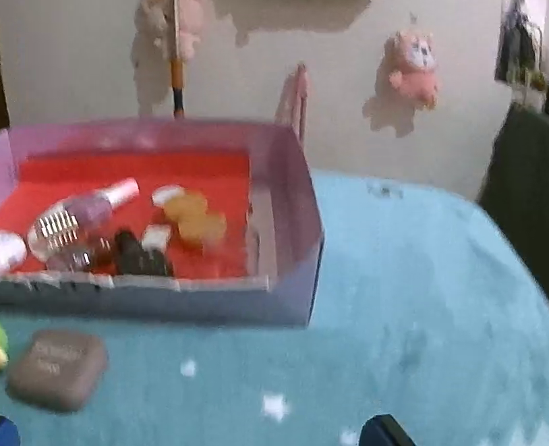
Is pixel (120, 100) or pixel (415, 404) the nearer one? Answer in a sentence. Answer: Of pixel (120, 100) and pixel (415, 404), the camera is closer to pixel (415, 404).
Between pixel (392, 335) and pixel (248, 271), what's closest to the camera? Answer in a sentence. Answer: From the camera's viewpoint, the closer of pixel (392, 335) and pixel (248, 271) is pixel (392, 335).
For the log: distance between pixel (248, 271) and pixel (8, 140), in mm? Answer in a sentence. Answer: The distance from pixel (248, 271) to pixel (8, 140) is 317 mm.
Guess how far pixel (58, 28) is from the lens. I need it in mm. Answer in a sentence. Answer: Pixel (58, 28) has a depth from the camera of 1176 mm.
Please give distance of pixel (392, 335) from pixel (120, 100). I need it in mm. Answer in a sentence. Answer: Pixel (392, 335) and pixel (120, 100) are 1319 mm apart.
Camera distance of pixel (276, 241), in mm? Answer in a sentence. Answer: Measured from the camera, pixel (276, 241) is 340 mm away.
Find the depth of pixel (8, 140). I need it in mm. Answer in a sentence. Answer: Measured from the camera, pixel (8, 140) is 387 mm away.
